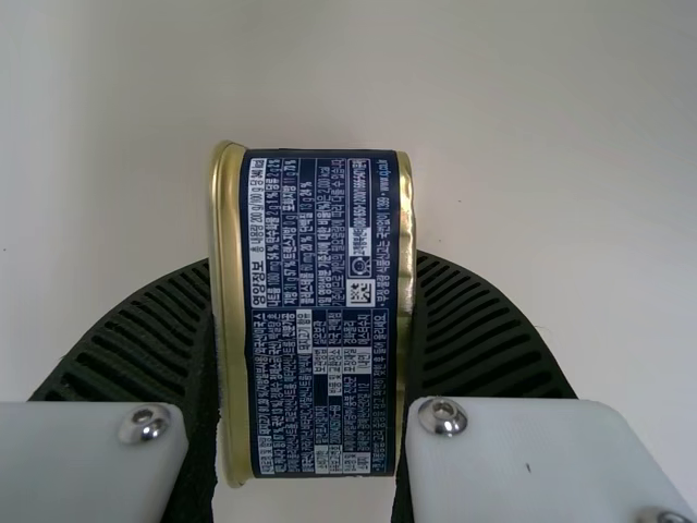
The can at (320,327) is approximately 4.6cm in width.
